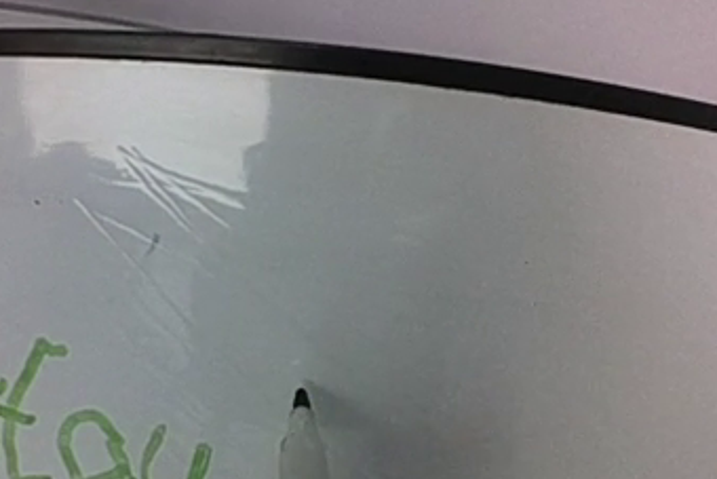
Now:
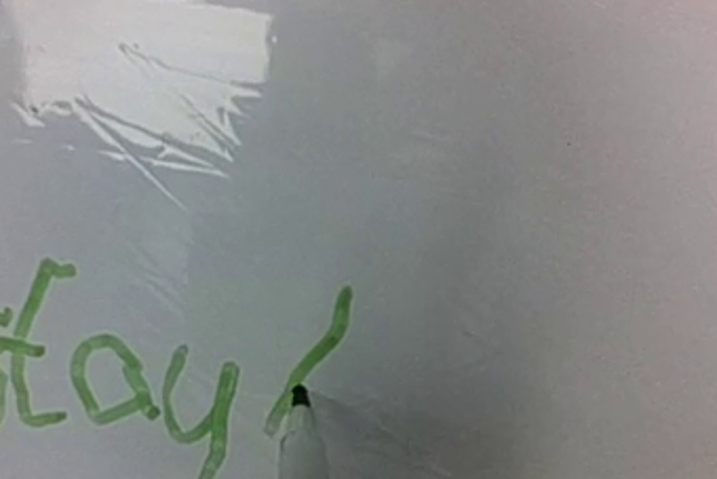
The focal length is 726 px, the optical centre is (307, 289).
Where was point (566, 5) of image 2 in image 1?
[532, 131]
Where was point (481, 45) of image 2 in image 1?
[451, 166]
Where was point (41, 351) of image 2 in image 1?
[31, 420]
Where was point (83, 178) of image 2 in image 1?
[79, 267]
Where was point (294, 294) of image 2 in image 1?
[267, 383]
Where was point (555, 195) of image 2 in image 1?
[511, 304]
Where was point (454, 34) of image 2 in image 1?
[426, 156]
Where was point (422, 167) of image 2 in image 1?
[390, 276]
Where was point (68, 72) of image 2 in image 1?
[70, 169]
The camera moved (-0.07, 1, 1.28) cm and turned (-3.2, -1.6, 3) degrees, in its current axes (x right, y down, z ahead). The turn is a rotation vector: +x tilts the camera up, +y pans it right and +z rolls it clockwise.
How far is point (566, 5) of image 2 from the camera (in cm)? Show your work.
In image 1: (532, 131)
Lens distortion: too large to triangulate
Depth ≈ 11.4 cm
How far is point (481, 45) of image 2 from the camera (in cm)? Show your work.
In image 1: (451, 166)
Lens distortion: too large to triangulate
Depth ≈ 11.7 cm
